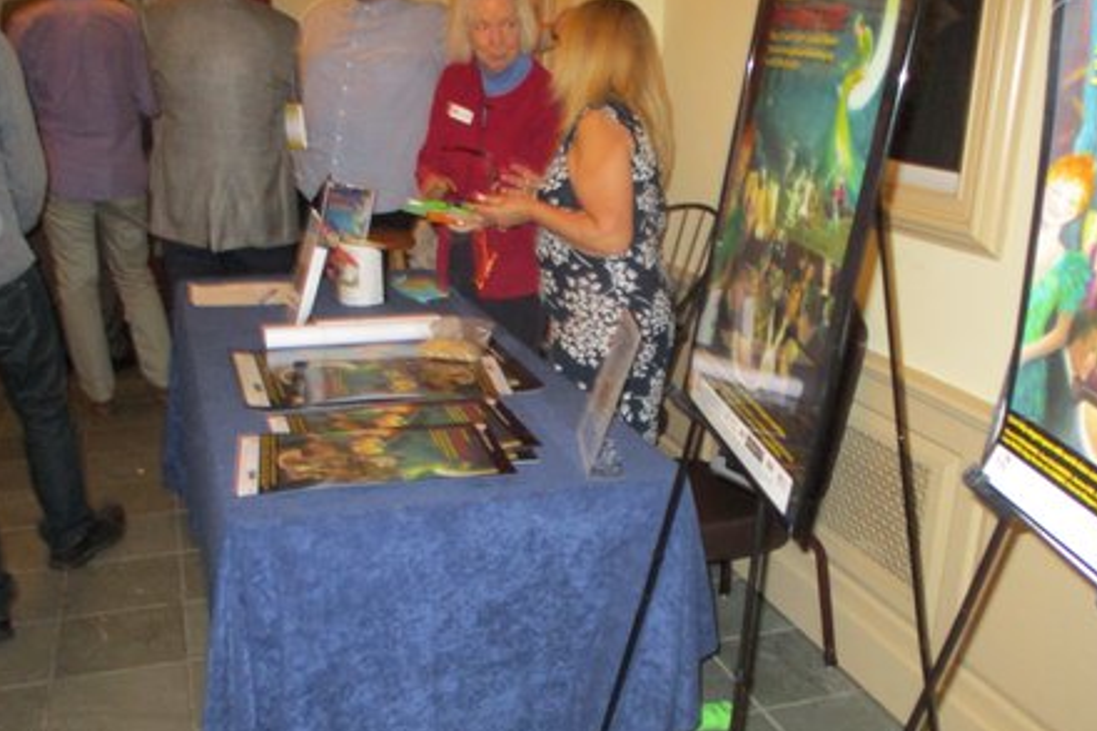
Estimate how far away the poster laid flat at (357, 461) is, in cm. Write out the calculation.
Edge pixels: (237, 466), (498, 443)
Physical size ≈ 37.8 cm
Size in pixels = sqrt((498 - 237)^2 + (466 - 443)^2) = 262 px
Focal length ≈ 1010 px
Depth = focal length * physical size / size in pixels = 1010 * 37.8 / 262 = 145.7 cm
